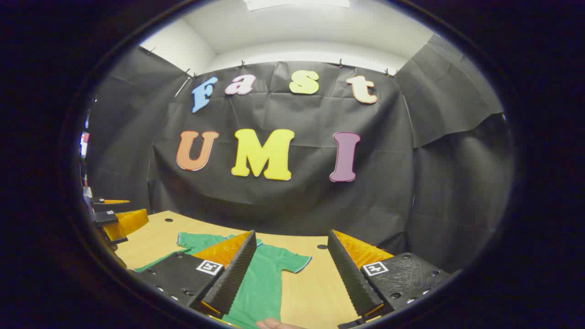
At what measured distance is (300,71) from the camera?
0.81 meters

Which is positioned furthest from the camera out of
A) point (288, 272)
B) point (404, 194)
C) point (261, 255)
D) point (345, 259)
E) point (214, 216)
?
point (214, 216)

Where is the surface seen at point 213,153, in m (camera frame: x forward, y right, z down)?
(0.778, -0.482, -0.103)

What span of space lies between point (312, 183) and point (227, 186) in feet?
1.54

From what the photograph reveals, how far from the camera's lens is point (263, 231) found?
0.77 meters

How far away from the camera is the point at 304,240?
26.57 inches

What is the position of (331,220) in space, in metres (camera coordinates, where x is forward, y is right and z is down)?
(0.752, 0.209, 0.328)

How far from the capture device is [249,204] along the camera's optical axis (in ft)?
2.48

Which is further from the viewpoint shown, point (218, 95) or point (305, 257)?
point (218, 95)

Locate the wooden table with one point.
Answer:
[311, 292]

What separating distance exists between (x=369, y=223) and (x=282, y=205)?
1.654 feet

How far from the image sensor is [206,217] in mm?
742

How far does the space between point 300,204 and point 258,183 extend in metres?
0.27

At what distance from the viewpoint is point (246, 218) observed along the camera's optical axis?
76.0 cm

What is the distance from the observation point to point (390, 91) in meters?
0.72

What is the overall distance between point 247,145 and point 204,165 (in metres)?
0.30

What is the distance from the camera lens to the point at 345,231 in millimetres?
730

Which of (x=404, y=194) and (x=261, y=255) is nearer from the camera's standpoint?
(x=261, y=255)
